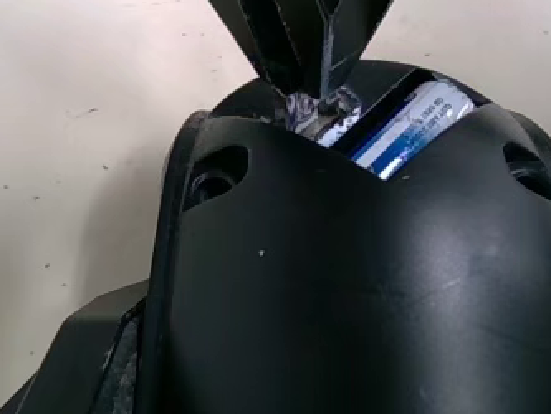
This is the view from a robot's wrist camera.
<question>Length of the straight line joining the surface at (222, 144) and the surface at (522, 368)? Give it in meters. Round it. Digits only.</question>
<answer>0.05</answer>
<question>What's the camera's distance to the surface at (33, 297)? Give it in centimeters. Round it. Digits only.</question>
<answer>10</answer>
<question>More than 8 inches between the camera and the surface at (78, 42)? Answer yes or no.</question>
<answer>no</answer>
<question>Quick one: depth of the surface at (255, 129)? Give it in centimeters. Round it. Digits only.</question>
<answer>9</answer>
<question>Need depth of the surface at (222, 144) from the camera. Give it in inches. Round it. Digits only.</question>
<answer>4</answer>
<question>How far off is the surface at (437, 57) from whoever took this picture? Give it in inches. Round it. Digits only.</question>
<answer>5</answer>
